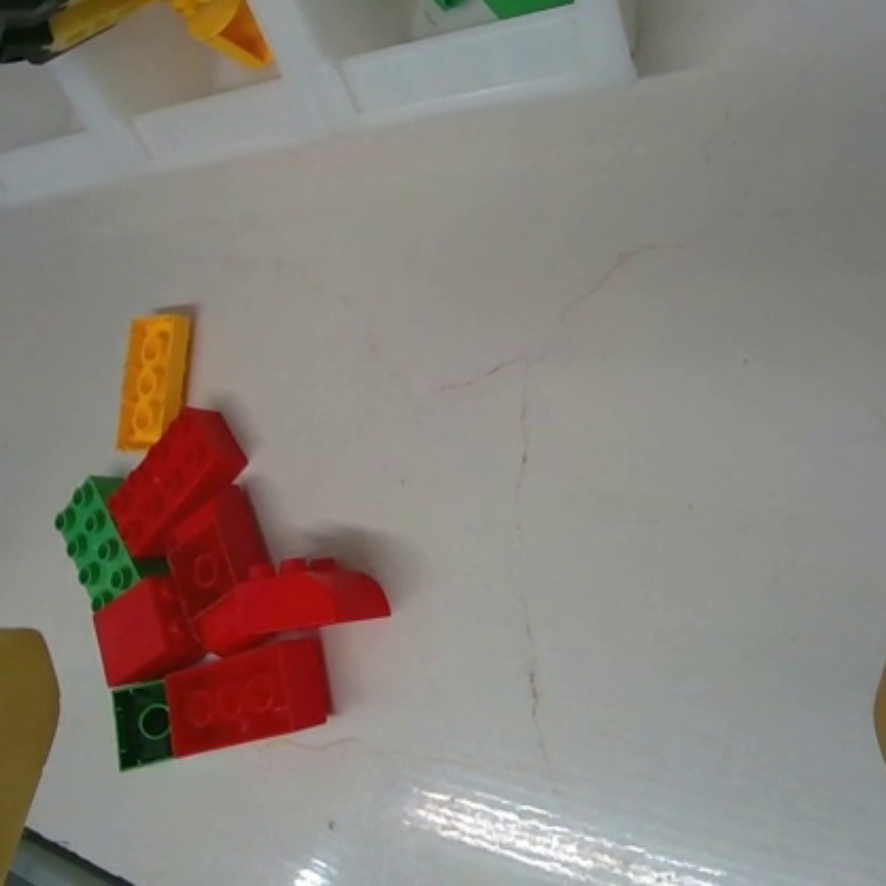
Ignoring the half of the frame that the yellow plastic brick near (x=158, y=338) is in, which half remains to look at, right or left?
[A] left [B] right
B
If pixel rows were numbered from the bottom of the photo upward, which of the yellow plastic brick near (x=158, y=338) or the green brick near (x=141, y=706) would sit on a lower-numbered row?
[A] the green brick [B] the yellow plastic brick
A
